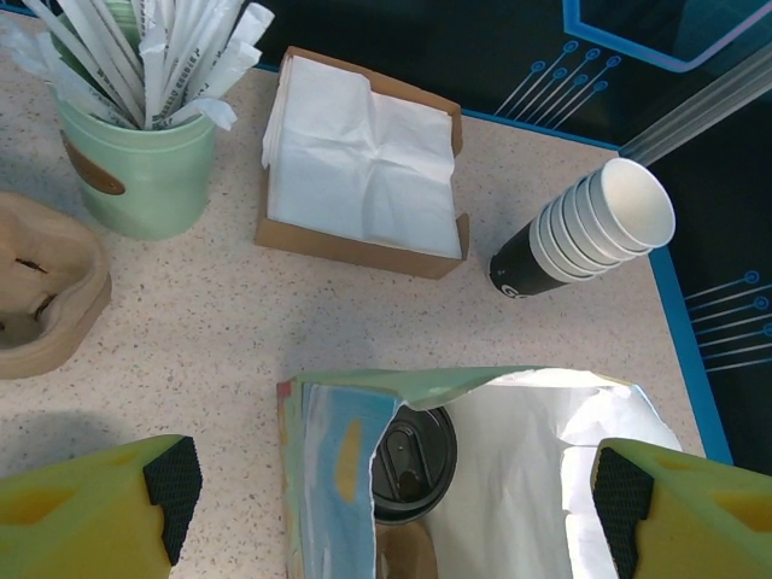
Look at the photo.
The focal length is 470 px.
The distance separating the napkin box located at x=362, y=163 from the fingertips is 43 cm.
